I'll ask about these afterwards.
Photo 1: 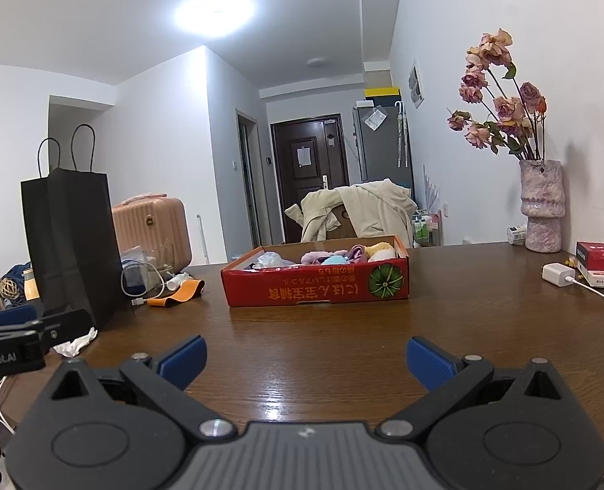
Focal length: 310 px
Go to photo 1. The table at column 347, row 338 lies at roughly 0.38 meters from the camera.
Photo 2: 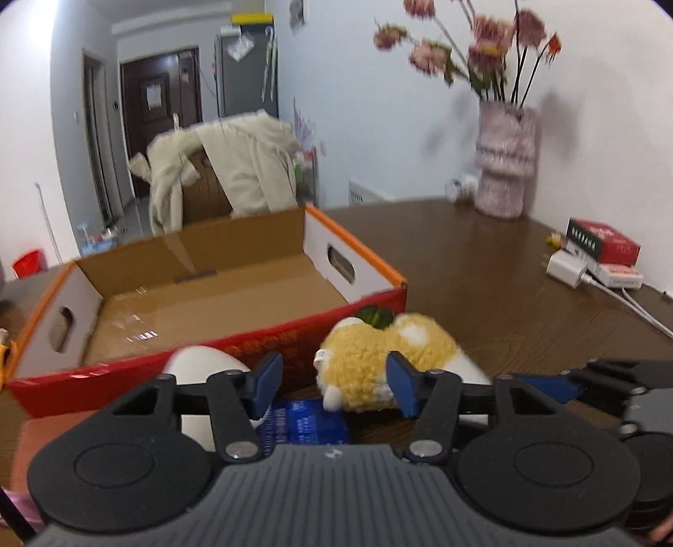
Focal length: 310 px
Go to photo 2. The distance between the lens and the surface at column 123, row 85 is 2.99 meters.
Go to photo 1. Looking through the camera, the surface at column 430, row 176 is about 2.24 meters away.
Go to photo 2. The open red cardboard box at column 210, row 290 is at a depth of 0.35 meters.
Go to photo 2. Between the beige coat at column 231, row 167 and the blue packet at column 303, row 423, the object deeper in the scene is the beige coat.
